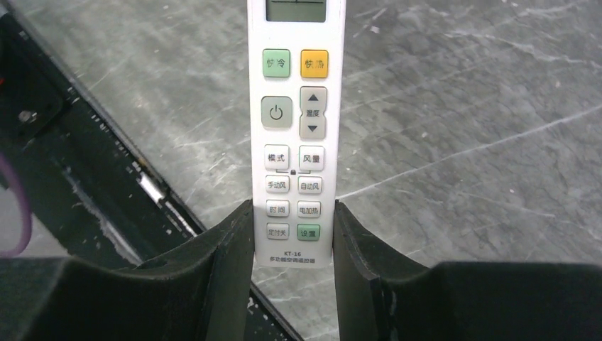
Operator: please estimate depth for the spot at pixel (296, 44)
Robot: Estimated at 0.111 m.
Operator: I want to know how far the spot at pixel (121, 117) is from the camera.
Robot: The depth is 0.313 m.
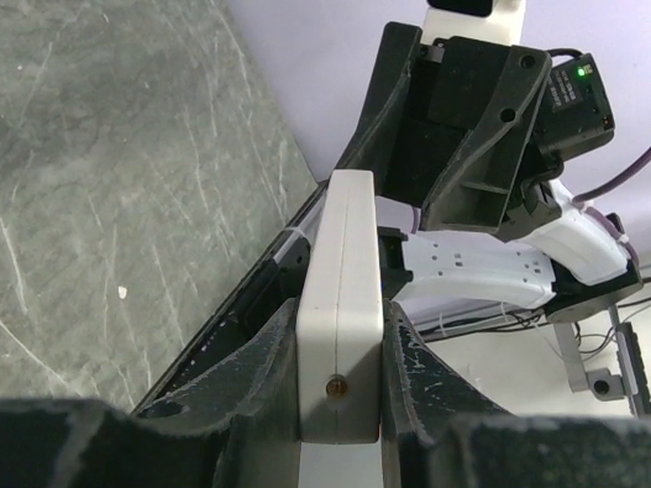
Operator: please estimate depth for the spot at pixel (21, 213)
Robot: Estimated at 0.375 m.
Operator: I want to know how far the spot at pixel (355, 324) is from the camera.
Robot: The depth is 0.113 m.
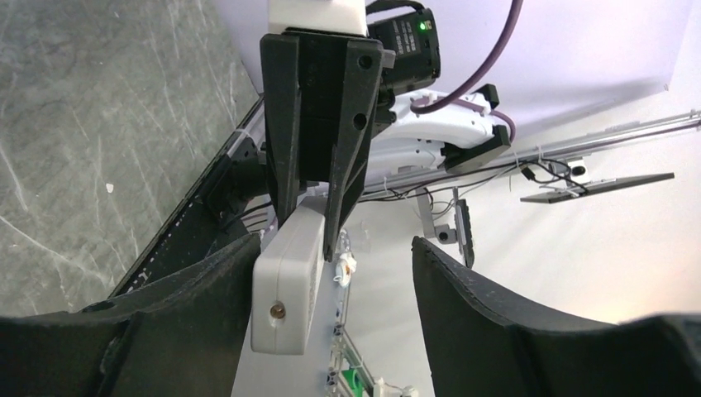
Operator: please estimate depth for the spot at pixel (574, 294)
Robot: Estimated at 1.391 m.
Operator: I want to know how far the spot at pixel (545, 42) is from the camera.
Robot: The depth is 0.722 m.
